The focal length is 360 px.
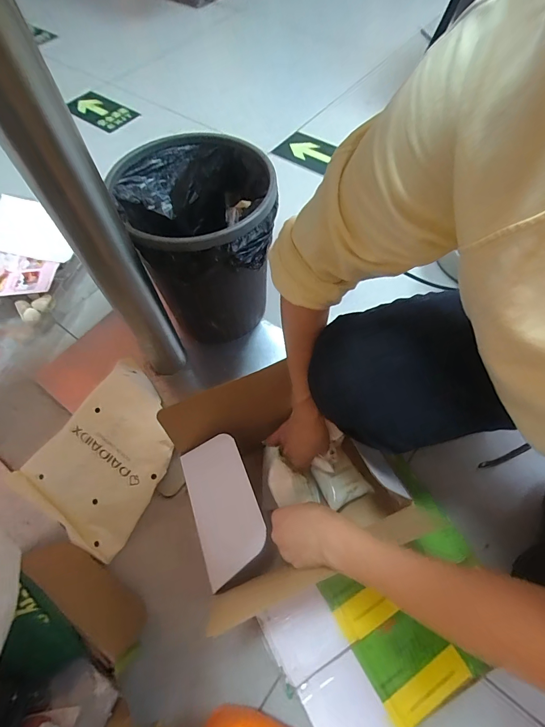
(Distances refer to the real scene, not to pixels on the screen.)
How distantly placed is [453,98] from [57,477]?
73.7 cm

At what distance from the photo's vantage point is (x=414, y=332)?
14.48 inches

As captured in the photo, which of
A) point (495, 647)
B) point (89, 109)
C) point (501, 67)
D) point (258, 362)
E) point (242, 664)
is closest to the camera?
point (501, 67)

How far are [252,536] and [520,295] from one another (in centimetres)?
40.0

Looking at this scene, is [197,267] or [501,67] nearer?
[501,67]

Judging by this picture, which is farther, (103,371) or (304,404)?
(103,371)

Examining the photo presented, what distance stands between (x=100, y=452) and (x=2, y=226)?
2.261 feet

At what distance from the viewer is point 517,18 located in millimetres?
157

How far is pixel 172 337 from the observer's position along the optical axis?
0.686 m

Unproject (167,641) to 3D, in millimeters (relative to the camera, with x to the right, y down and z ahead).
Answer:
(-159, 420, 543)

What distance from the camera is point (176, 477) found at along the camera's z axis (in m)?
0.653

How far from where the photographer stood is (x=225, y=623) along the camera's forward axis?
375 mm

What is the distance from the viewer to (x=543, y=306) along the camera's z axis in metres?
0.231

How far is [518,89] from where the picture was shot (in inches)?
6.33

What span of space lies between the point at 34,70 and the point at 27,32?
1.05 inches

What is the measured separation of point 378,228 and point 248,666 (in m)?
0.621

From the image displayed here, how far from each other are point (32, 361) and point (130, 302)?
0.362m

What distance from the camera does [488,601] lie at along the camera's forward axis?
248mm

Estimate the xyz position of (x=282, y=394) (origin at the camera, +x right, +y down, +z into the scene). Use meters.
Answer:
(0.015, 0.049, 0.571)

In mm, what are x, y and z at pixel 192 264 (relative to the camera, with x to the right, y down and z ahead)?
(-119, -148, 537)

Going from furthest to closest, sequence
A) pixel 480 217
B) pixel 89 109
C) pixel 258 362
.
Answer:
pixel 89 109 > pixel 258 362 > pixel 480 217

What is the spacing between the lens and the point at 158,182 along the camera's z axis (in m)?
0.639

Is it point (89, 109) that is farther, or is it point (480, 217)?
point (89, 109)
